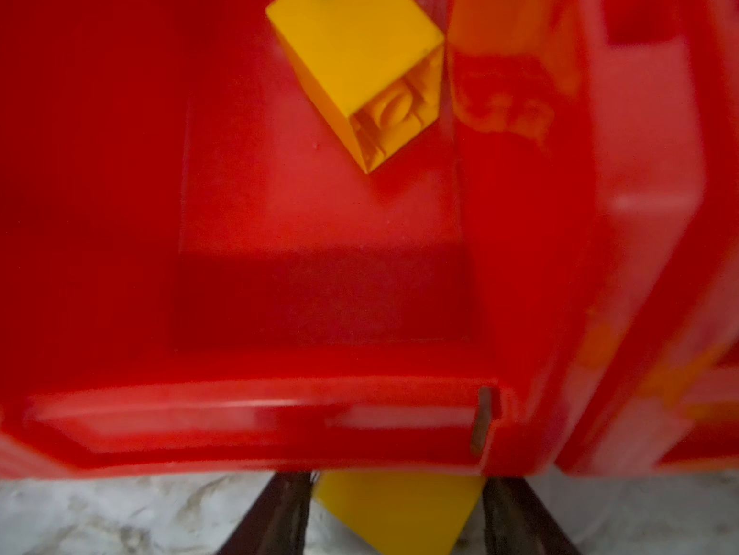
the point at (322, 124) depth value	0.117 metres.
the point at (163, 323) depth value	0.109 metres.
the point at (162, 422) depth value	0.070 metres.
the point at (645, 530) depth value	0.086 metres.
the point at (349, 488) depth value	0.085 metres.
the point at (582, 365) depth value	0.041 metres.
